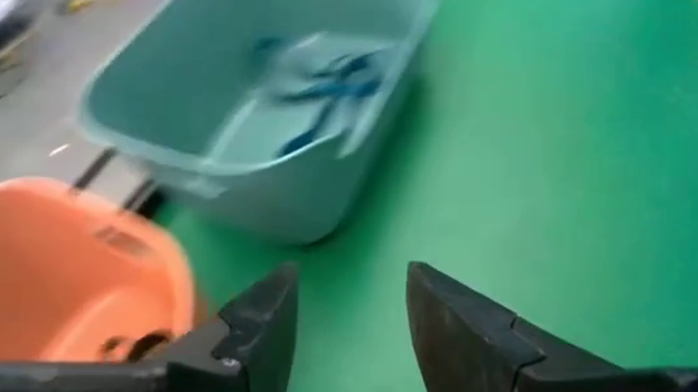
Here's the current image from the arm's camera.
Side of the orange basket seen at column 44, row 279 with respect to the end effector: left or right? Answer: left
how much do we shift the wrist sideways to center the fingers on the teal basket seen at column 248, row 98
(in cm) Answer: 7.9 to the left
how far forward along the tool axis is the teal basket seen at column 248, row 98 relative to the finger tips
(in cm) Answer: 33.2
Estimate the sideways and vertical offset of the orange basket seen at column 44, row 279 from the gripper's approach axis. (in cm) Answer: 20.0 to the left; 9.2 down
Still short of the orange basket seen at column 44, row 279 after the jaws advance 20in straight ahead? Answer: no
